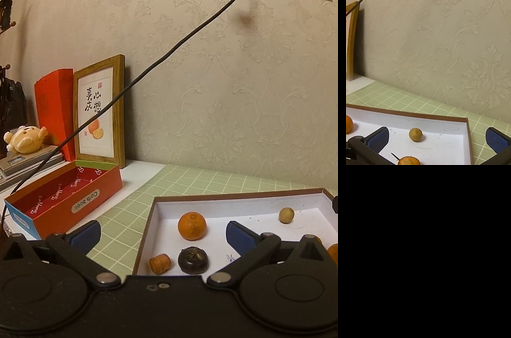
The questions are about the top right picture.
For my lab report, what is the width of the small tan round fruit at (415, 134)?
Something like 2.8cm.
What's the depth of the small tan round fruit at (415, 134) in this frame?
Approximately 27.5cm.
